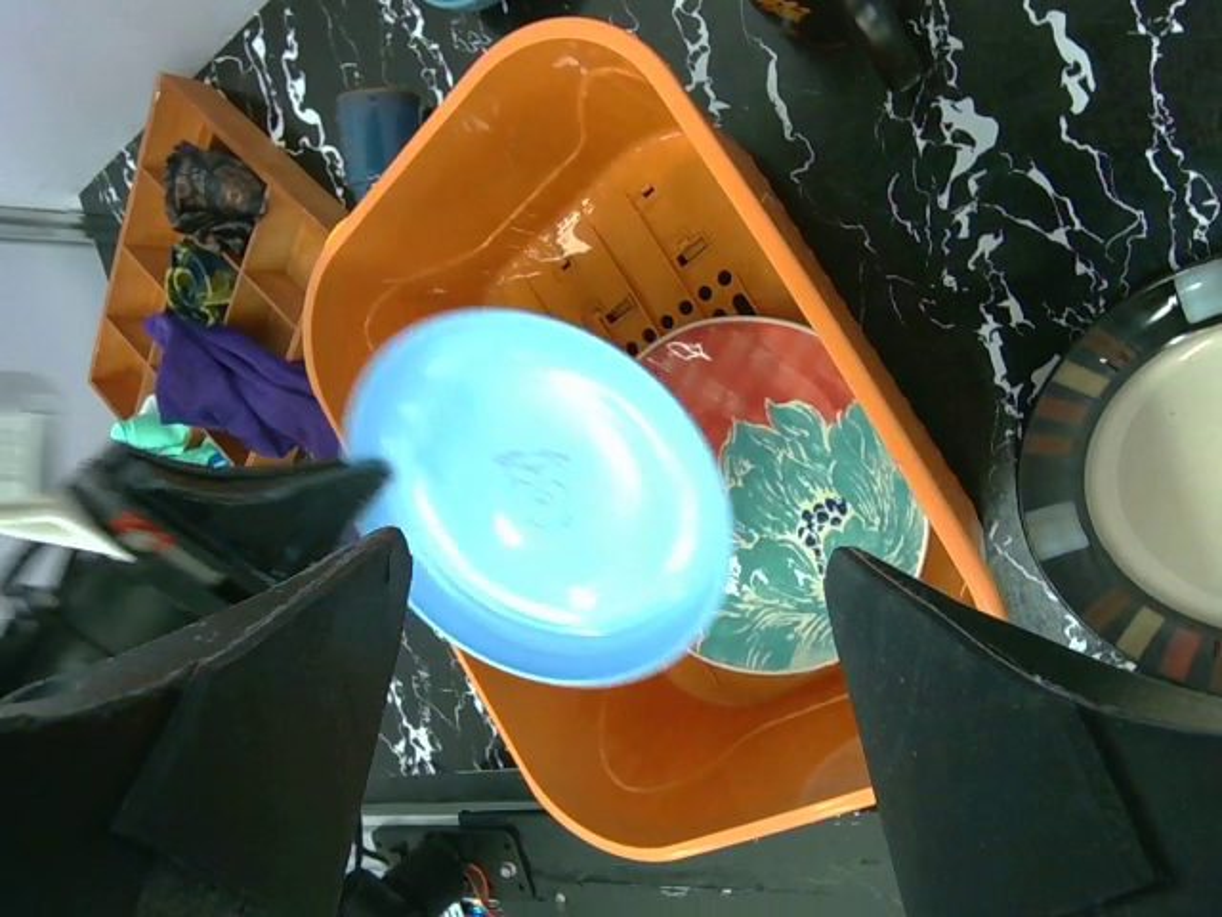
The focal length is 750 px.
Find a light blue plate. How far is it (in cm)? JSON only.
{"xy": [554, 495], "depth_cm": 37.0}
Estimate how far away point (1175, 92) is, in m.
0.358
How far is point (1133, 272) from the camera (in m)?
0.379
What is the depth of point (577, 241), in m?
0.507
